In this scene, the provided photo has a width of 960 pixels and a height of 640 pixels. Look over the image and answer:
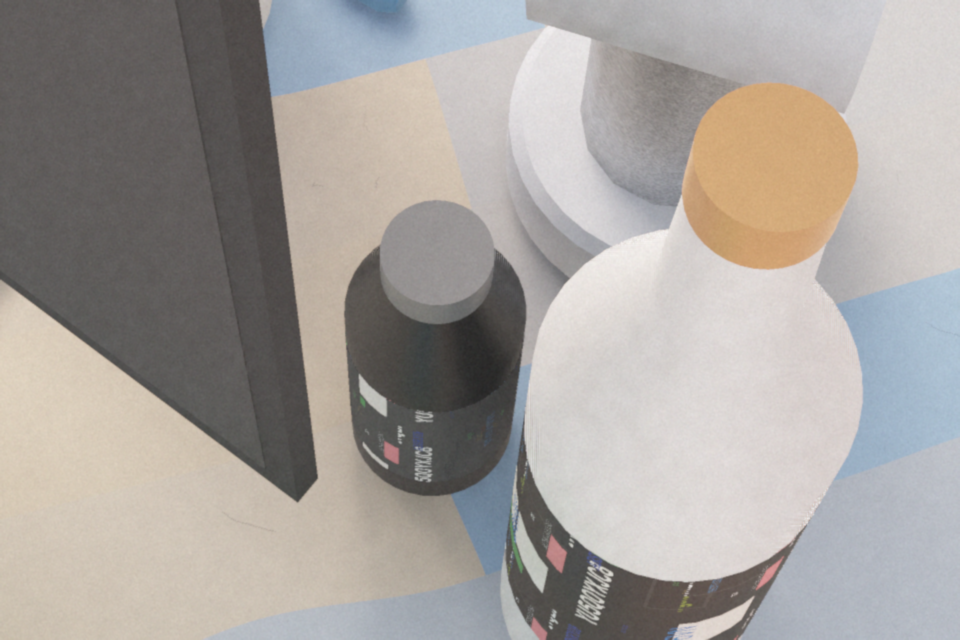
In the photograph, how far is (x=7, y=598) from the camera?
0.67m

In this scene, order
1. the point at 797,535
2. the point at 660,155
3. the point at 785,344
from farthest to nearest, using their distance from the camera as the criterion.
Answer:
the point at 660,155, the point at 797,535, the point at 785,344

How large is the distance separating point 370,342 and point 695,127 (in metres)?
0.12

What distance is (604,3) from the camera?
0.57m

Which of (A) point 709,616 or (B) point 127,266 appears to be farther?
(A) point 709,616

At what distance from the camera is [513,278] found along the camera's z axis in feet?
1.99

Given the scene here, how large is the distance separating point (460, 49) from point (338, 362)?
12.0cm

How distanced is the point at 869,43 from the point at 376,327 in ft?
0.49

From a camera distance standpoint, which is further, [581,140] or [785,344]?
[581,140]

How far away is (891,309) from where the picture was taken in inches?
28.05

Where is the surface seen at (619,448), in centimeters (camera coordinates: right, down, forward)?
(3.0, 2.8, 47.7)

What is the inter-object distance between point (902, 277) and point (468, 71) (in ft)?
0.53

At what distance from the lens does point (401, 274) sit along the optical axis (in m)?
0.57

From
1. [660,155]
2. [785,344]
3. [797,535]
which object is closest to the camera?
[785,344]

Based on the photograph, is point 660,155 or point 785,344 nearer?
point 785,344

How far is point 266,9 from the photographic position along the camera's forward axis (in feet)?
2.43

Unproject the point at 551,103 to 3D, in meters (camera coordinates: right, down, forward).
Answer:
(0.023, -0.069, 0.698)

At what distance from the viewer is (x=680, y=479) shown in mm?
475

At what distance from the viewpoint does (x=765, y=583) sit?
558 mm

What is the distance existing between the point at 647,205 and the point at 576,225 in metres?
0.02

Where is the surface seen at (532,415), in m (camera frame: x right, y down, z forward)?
(0.012, 0.022, 0.508)

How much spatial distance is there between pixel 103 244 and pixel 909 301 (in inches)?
13.17

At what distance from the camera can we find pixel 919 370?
0.70m
